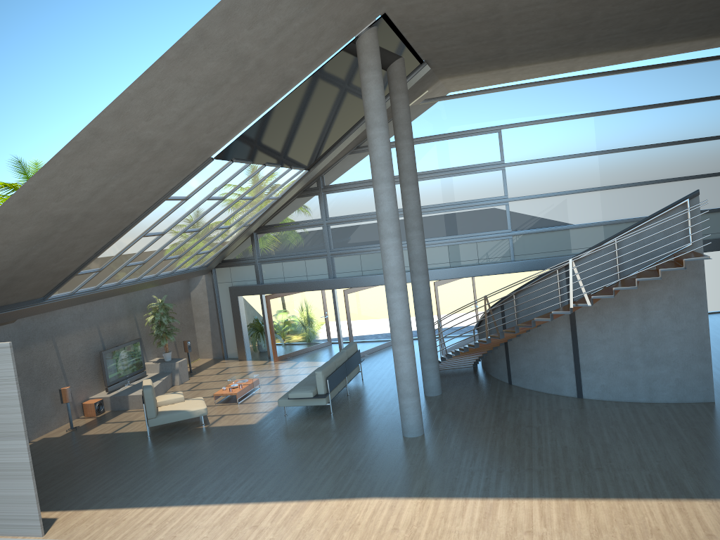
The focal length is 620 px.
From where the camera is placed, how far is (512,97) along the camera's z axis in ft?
52.1

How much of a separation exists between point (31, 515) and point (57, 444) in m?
4.53

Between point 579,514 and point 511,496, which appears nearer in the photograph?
point 579,514

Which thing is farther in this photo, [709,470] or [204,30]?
[709,470]

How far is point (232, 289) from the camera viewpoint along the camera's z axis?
1877 cm

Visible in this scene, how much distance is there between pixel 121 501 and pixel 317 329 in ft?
33.6

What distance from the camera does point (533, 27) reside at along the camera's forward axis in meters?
12.2

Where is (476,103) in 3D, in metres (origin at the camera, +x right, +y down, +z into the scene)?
(2.99, -4.28, 16.05)

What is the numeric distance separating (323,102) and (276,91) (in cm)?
186

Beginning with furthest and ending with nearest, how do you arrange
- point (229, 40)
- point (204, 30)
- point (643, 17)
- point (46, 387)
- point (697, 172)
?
1. point (697, 172)
2. point (46, 387)
3. point (643, 17)
4. point (229, 40)
5. point (204, 30)

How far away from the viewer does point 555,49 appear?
14224 millimetres

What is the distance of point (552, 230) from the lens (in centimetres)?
1598

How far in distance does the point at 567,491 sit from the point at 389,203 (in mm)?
5115

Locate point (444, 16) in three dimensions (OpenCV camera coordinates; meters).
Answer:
(1.46, -4.38, 10.76)

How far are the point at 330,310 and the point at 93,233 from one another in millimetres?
17006

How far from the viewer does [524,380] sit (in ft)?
41.7

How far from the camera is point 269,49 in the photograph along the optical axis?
883cm

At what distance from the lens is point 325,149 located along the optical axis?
15119 millimetres

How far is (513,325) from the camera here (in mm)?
12765

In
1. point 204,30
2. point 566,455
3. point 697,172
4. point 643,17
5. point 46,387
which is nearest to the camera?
point 204,30

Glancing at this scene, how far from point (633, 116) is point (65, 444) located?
1510 cm

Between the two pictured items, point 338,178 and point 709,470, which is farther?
point 338,178

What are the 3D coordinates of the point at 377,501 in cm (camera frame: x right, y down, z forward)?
(23, 316, 850)
